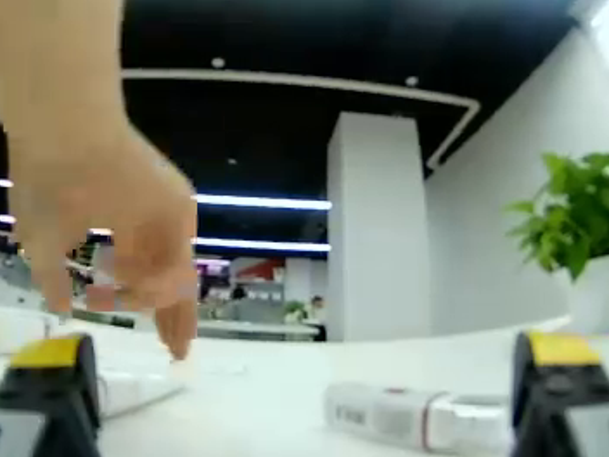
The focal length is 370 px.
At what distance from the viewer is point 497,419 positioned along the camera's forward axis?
0.495 ft

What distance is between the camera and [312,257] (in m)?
5.04

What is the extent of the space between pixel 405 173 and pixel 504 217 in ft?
3.00

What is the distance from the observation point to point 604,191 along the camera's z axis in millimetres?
467

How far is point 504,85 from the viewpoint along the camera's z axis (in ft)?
8.00

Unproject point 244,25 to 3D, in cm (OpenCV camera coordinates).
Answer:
(-40.1, -133.0, 212.5)

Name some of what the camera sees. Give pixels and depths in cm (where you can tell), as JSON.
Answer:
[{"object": "tube", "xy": [144, 386]}, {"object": "potted plant", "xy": [602, 213], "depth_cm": 47.8}]

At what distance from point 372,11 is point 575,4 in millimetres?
1405

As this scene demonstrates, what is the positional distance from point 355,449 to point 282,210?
453.0 cm

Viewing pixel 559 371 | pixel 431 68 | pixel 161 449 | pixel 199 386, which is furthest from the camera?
pixel 431 68

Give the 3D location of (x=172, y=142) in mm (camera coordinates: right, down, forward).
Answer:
(-1329, -838, 3430)

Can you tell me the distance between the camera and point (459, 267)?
9.961ft

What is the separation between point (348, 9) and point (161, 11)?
1235mm

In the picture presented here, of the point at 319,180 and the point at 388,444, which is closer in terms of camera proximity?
the point at 388,444

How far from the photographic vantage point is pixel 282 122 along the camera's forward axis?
309.5 cm

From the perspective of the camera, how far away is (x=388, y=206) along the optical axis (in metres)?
2.90

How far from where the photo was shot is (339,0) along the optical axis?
1.93 m

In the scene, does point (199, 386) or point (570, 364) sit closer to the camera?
point (570, 364)
